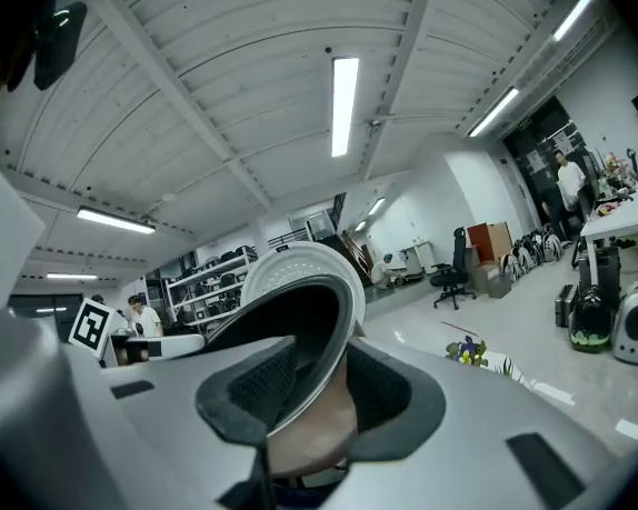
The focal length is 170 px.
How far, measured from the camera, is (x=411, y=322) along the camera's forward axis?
2.21 m

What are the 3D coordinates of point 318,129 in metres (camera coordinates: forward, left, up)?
(1.846, 0.009, 1.598)

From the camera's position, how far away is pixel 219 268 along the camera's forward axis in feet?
9.26

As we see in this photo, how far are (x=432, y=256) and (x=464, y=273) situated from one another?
1.51m

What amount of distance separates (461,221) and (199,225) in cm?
507.4

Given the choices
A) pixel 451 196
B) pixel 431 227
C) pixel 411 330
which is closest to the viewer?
pixel 411 330

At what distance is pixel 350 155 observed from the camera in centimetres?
259.8

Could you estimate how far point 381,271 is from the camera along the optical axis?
3748 millimetres

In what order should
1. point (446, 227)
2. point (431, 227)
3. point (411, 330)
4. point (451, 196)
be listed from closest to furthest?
point (411, 330) → point (451, 196) → point (446, 227) → point (431, 227)

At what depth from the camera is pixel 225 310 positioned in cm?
276.7

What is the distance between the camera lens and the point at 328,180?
3225 millimetres

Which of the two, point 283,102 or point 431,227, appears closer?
point 283,102

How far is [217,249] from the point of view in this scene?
4485 millimetres

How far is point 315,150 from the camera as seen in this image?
7.432 feet

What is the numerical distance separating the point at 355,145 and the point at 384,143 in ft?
1.86

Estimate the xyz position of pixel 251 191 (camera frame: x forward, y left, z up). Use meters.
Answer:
(2.503, 1.080, 1.020)

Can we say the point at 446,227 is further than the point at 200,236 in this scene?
No

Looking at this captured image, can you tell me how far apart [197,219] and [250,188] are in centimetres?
140.3

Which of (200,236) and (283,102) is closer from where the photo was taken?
(283,102)

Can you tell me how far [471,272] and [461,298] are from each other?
0.44m

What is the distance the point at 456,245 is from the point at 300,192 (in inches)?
116.65

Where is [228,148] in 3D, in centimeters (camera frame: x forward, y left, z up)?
(160.4, 103.9, 122.7)

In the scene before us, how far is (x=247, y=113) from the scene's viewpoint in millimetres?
1339
